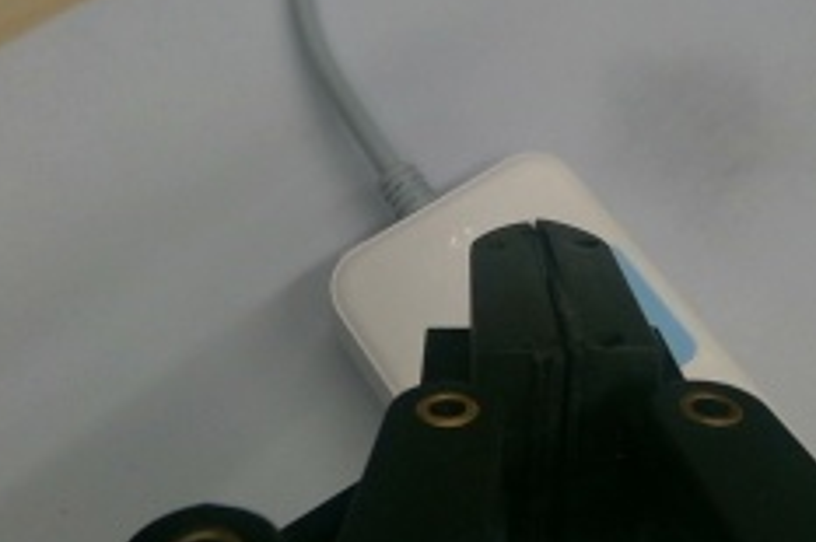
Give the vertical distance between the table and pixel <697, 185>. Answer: about 0.0 inches
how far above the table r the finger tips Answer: about 3.6 inches
